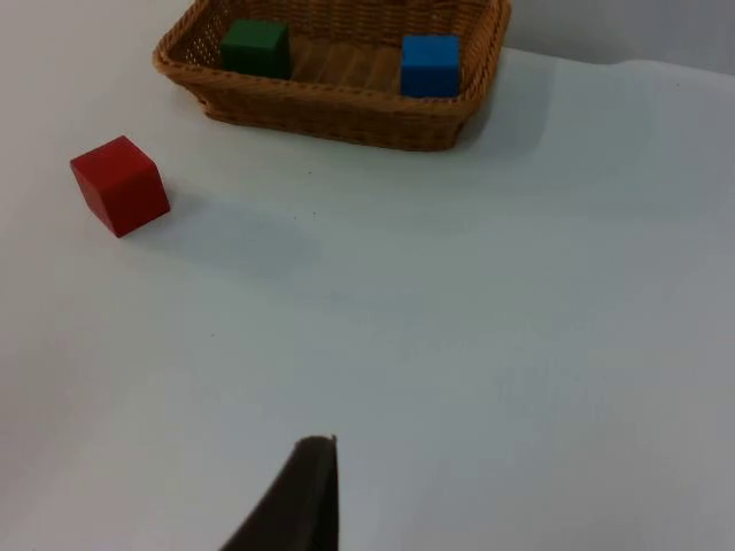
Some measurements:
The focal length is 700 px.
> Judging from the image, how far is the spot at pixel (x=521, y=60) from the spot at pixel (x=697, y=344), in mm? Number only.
365
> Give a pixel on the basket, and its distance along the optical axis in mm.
(x=334, y=115), 599 mm
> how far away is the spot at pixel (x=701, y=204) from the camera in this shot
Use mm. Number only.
567
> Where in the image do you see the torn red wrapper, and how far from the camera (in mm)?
Not visible.
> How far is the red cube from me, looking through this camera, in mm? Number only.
528
